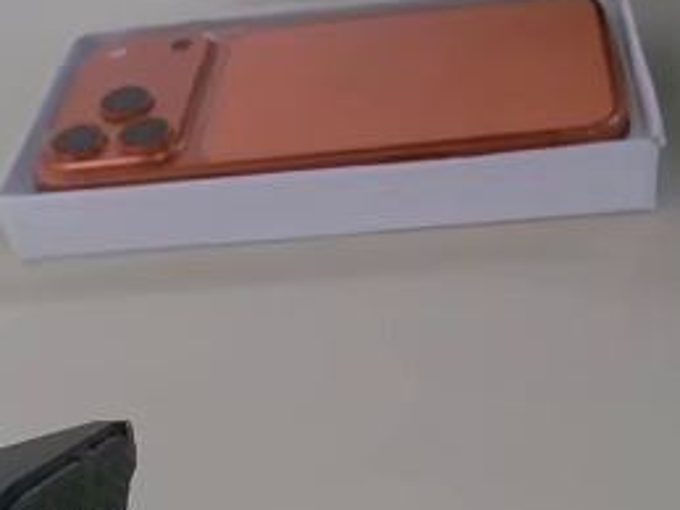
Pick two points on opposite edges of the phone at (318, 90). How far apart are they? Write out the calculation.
Real span ≈ 15.8 cm
Endpoints: (56, 113), (618, 65)
Span in pixels = sqrt((618 - 56)^2 + (113 - 65)^2) = 564 px
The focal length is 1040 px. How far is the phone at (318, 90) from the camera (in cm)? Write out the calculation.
Depth = focal length * real span / span in pixels = 1040 * 15.8 / 564 = 29.1 cm
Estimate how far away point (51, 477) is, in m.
0.083
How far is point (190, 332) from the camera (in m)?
0.258
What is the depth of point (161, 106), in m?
0.290
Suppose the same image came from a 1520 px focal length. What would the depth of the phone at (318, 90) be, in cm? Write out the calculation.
Depth = focal length * real span / span in pixels = 1520 * 15.8 / 564 = 42.6 cm
